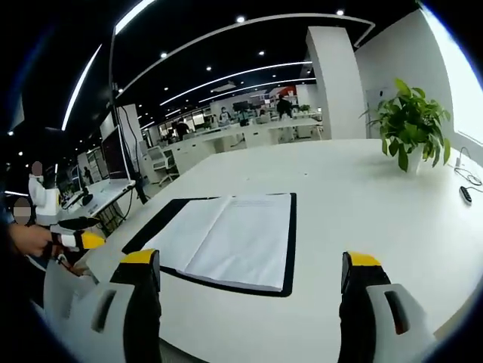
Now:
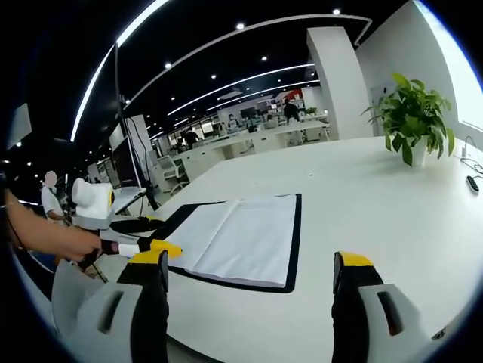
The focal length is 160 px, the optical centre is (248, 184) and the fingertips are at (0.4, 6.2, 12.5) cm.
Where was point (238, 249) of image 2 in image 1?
[233, 250]
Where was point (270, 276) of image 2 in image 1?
[267, 279]
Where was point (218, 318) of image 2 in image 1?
[214, 321]
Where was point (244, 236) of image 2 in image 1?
[239, 236]
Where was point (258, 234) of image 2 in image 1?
[253, 234]
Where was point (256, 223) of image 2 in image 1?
[250, 222]
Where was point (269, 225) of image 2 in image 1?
[264, 225]
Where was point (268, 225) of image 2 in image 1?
[263, 225]
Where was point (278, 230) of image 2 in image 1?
[274, 230]
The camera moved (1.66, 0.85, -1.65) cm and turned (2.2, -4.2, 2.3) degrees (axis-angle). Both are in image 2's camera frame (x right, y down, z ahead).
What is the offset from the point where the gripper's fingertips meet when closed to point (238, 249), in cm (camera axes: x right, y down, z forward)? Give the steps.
Same point in image 1: (233, 250)
Lens distortion: small
Without the rotation = (233, 250) rotated by (-2.2, 4.2, -2.3) degrees = (247, 257)
Shift in x = 247 - 238 = 9 px, too small to triangulate
Depth ~ 30.9 cm
Right of the camera ~ -1.9 cm
Down from the camera ~ 13.4 cm
Offset = (right, down, depth) - fingertips = (-1.9, 13.4, 30.9) - (0.4, 6.2, 12.5) = (-2.3, 7.2, 18.4) cm
Between the fingers? no
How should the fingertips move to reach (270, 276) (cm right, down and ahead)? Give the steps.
Same point in image 1: (267, 279)
Lens distortion: significant, but it mostly cancels in the depth
Without the rotation = (267, 279) rotated by (-2.2, 4.2, -2.3) degrees = (284, 288)
Shift in x = 284 - 270 = 14 px
Pixels from centre = 284 - 248 = 36 px
Depth = (focal length * move right - pixels from centre * move ahead) / shift = (160 * 1.66 - 36 * (-1.65)) / 14 = (265.6 - (-59.4)) / 14 = 325 / 14 = 23.2 cm
Right of the camera ~ 3.8 cm
Down from the camera ~ 15.2 cm
Offset = (right, down, depth) - fingertips = (3.8, 15.2, 23.2) - (0.4, 6.2, 12.5) = (3.4, 9.0, 10.7) cm
Between the fingers? no
